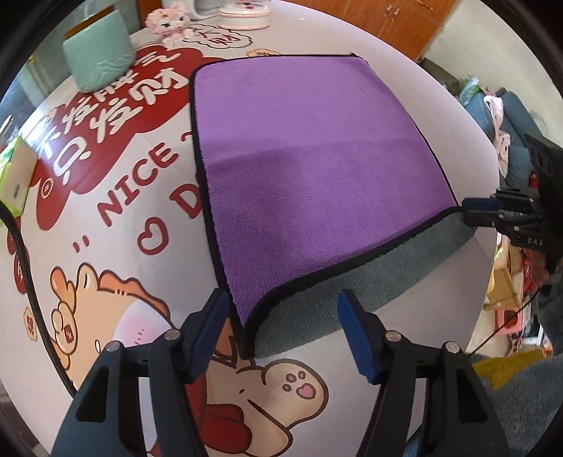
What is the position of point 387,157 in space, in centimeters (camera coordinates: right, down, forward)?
(11.8, -8.9, 20.4)

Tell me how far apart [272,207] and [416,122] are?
0.271m

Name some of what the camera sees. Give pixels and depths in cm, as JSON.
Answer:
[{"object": "towel", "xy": [317, 158], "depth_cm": 18.7}]

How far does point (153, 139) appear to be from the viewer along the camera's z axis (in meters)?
0.174

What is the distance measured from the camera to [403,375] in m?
0.052

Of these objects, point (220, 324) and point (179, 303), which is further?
point (179, 303)

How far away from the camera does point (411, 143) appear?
0.722 ft

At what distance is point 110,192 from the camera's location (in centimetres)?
15.4

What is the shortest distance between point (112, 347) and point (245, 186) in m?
0.145

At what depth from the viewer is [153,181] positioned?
0.536 ft

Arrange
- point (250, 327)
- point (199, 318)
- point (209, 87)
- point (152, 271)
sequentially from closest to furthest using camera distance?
point (199, 318) → point (250, 327) → point (152, 271) → point (209, 87)

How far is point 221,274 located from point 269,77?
230mm

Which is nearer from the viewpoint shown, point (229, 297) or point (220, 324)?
point (220, 324)

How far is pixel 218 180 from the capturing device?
0.549 ft

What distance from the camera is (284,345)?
0.431ft

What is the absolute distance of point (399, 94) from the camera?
0.851 feet

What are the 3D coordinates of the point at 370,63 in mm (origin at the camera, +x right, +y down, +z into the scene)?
(168, -327, 277)

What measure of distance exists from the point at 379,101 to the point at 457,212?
180mm
